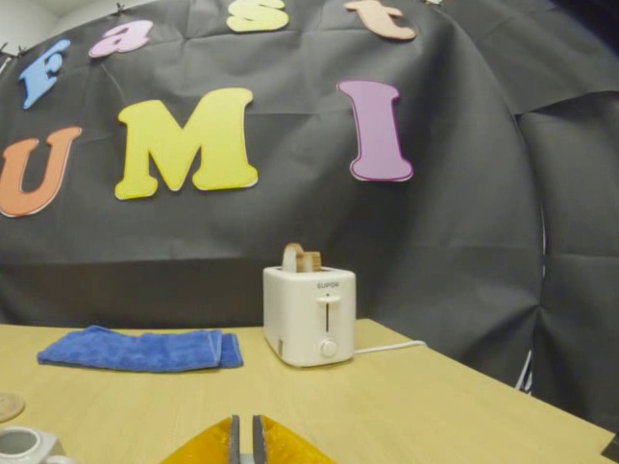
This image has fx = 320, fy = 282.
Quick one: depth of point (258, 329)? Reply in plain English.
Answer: I'd say 71.0 cm.
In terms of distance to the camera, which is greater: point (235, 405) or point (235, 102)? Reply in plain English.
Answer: Point (235, 102) is deeper.
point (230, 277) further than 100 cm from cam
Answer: No.
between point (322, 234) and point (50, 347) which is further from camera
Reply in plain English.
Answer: Point (322, 234), it's more distant.
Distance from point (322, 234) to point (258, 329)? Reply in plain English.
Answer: Roughly 29.4 cm.
